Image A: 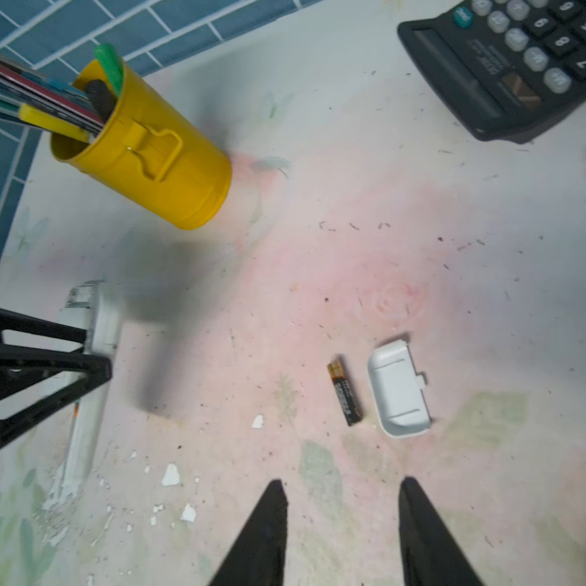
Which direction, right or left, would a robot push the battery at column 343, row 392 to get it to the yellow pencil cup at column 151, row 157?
Left.
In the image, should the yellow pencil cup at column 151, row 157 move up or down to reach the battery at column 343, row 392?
Down.
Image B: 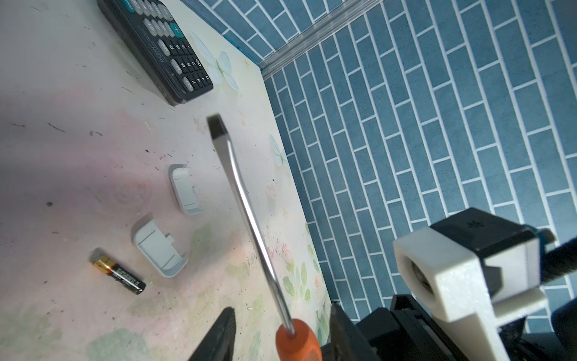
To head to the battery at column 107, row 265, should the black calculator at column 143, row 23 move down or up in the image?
Down.
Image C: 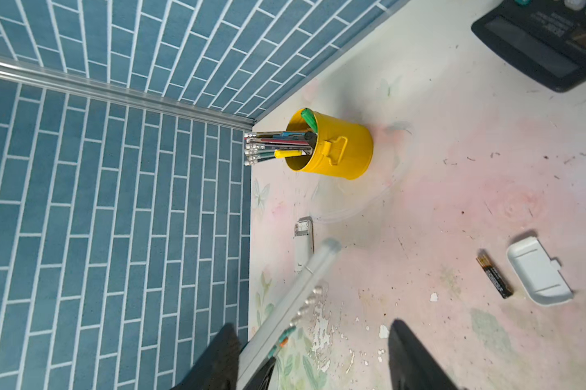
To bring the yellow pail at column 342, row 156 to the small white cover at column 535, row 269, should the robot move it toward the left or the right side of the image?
Right.
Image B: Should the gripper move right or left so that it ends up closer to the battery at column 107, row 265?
Left.
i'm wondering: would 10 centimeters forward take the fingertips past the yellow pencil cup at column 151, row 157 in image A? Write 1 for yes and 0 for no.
0
